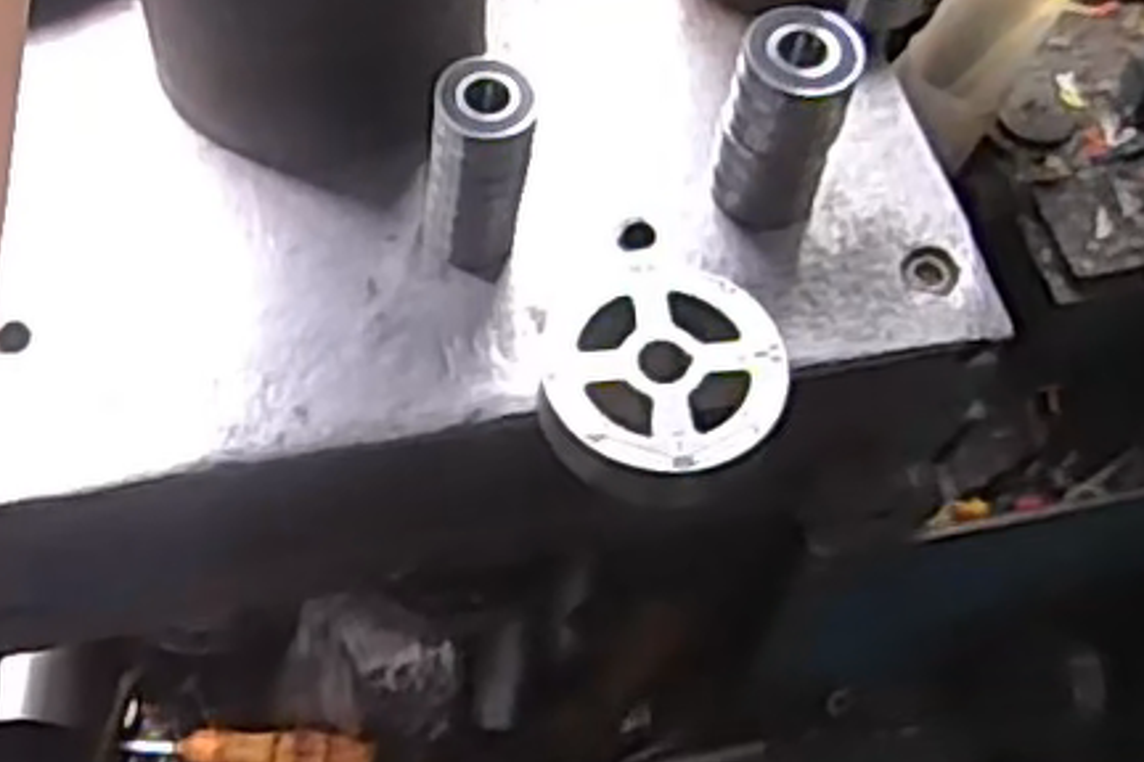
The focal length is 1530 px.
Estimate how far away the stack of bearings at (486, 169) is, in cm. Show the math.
Endpoints: (491, 56), (470, 275)
Actual size ≈ 7.5 cm
Size in pixels = √((491 − 470)² + (275 − 56)²) = 220 px
Distance from the camera = focal length × actual size ÷ size in pixels = 1530 × 7.5 ÷ 220 = 52.2 cm
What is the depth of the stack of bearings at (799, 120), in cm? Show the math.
Endpoints: (825, 9), (740, 227)
Actual size ≈ 8.2 cm
Size in pixels = √((825 − 740)² + (227 − 9)²) = 234 px
Distance from the camera = focal length × actual size ÷ size in pixels = 1530 × 8.2 ÷ 234 = 53.6 cm
